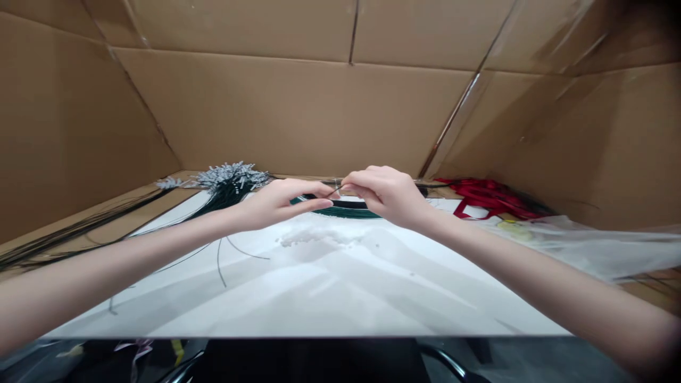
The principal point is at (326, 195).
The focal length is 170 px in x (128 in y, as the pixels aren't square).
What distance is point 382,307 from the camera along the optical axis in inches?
9.40

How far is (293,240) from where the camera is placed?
346 mm

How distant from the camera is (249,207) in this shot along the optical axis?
0.591 ft

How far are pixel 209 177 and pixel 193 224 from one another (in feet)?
1.424

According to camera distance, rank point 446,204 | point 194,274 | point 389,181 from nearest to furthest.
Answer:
point 389,181 < point 194,274 < point 446,204

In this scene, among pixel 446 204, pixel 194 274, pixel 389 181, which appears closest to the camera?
pixel 389 181

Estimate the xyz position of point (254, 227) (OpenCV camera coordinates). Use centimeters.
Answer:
(-7.7, 4.6, 18.0)

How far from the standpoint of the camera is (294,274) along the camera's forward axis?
274mm

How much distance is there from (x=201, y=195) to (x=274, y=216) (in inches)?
17.55

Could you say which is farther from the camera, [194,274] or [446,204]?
[446,204]

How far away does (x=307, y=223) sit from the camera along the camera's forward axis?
1.315ft

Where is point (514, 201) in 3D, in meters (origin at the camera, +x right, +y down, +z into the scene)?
(0.591, 0.029, 0.524)

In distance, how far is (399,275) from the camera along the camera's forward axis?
287 millimetres

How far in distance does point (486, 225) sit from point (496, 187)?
32.4 cm

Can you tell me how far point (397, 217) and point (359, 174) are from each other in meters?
0.075

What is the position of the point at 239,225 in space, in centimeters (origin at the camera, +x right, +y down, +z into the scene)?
(-9.1, 4.3, 17.7)

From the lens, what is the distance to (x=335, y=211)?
454 mm

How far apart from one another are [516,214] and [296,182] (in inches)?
25.61

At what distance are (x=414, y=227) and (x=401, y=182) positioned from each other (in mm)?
67

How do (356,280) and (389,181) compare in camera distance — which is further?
(356,280)

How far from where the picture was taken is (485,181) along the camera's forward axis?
61.5cm

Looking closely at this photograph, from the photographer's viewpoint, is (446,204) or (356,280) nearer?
(356,280)

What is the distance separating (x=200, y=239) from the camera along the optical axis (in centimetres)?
17.3
